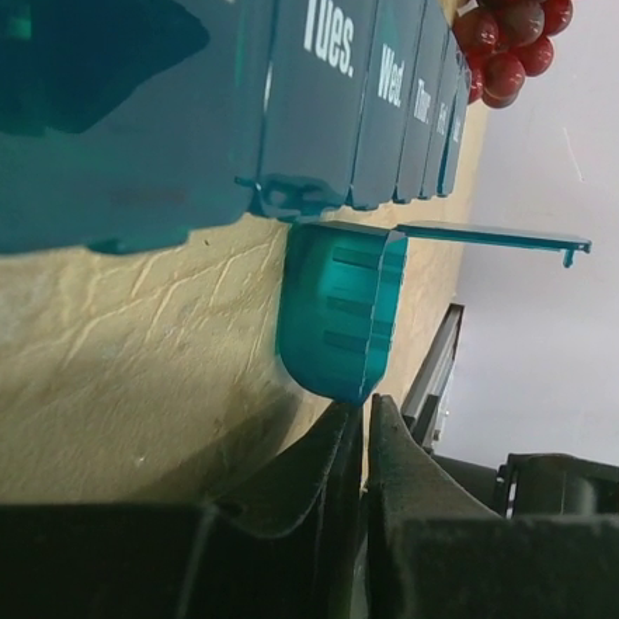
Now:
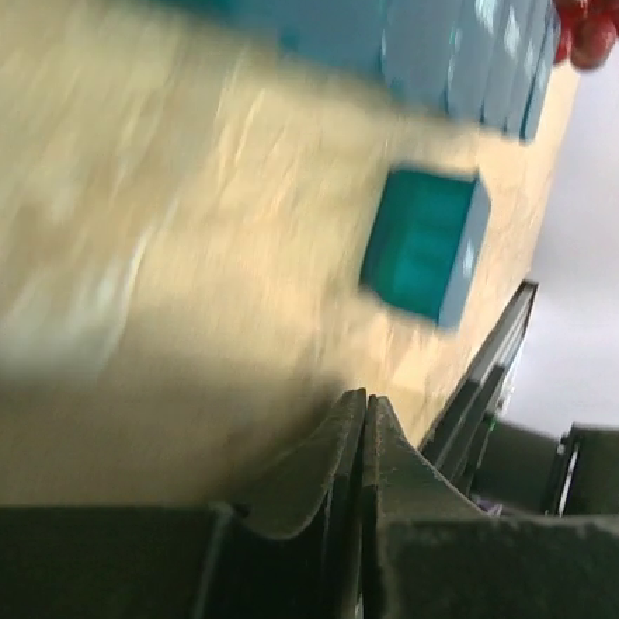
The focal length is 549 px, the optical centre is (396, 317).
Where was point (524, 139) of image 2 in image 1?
[442, 193]
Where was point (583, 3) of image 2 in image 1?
[490, 41]
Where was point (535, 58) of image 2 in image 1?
[447, 116]
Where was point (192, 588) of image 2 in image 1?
on the gripper
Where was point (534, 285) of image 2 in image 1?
[460, 307]
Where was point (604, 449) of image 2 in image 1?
[540, 475]
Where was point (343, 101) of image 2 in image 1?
hidden
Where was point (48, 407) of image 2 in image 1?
out of view
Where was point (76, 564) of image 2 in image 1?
on the gripper
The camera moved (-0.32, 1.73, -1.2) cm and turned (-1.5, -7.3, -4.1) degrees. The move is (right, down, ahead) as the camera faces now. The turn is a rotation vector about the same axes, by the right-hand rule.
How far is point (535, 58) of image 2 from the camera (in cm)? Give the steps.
In image 1: (447, 116)
Lens distortion: small
Corrected for the turn = (447, 116) rotated by (1.5, 7.3, 4.1) degrees = (535, 102)
Disparity in y = 102 − 58 = 44 px
Pixels from centre = 102 − 317 = -215 px
Depth = (focal length × move down − pixels from centre × move ahead) / disparity = (549 × 1.73 − (-215) × (-1.2)) / 44 = (949.77 − 258) / 44 = 691.77 / 44 = 15.7 cm
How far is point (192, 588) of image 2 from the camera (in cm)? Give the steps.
In image 1: it moves with the camera, so can't triangulate
Depth by eye ≈ 3.0 cm
